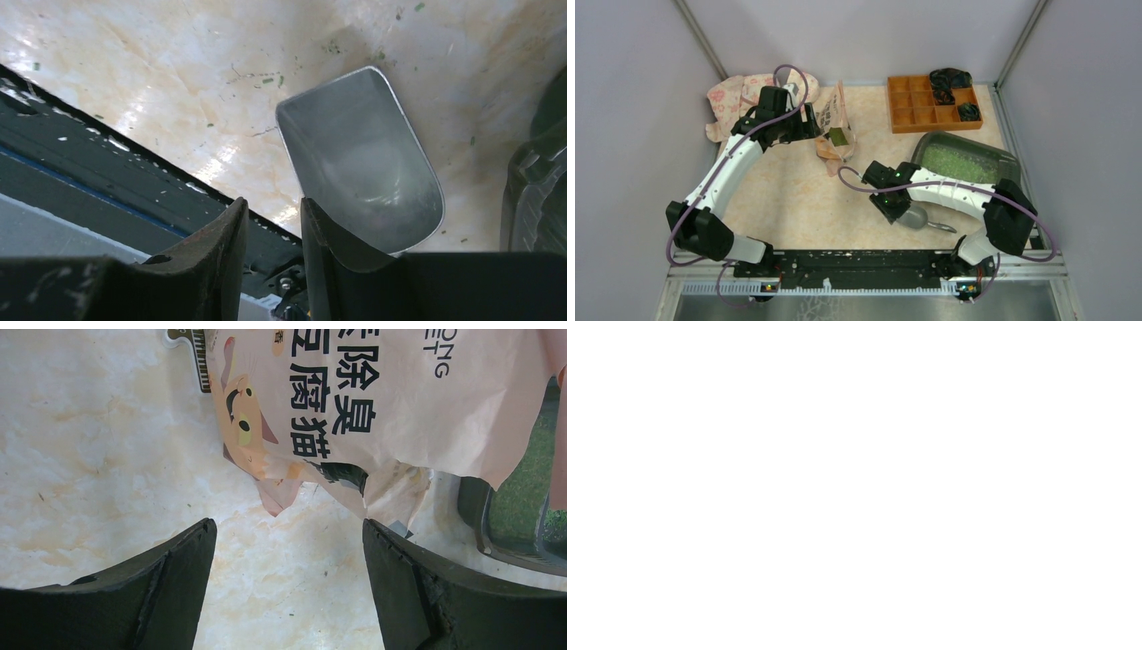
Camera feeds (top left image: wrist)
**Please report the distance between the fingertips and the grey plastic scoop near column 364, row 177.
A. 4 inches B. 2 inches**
A.

